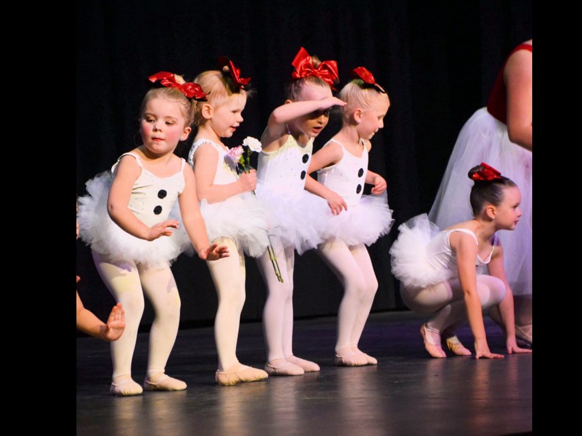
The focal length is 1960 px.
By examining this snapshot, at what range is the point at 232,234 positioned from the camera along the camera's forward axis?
711 cm

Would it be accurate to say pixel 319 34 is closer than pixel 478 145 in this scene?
No

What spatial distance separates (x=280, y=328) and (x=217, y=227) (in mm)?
724

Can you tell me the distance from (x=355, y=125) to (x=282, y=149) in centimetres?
69

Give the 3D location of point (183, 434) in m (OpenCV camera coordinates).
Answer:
(-0.28, 0.56, 5.08)

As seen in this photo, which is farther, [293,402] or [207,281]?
[207,281]

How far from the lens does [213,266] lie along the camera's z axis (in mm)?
7194

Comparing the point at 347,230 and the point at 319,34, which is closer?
the point at 347,230

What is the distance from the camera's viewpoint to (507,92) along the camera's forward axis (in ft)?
19.7

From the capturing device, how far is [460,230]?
8472mm

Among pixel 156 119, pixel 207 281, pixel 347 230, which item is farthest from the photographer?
pixel 207 281

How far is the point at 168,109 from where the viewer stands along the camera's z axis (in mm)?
6773

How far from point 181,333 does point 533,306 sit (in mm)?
7483

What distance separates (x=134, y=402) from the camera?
20.6 ft

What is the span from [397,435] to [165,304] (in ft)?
6.67

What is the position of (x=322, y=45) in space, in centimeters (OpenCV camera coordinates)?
(21, -114, 1286)

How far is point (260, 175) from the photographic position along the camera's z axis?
8032 mm

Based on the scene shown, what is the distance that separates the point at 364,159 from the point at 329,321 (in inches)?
163

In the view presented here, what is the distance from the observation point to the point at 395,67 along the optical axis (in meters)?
13.7

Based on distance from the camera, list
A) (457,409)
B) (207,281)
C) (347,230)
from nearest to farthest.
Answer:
(457,409) → (347,230) → (207,281)

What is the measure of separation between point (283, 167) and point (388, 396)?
6.11 ft

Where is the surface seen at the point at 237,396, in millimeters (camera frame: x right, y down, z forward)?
(-177, 587, 6439)

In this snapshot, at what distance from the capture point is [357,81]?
863cm
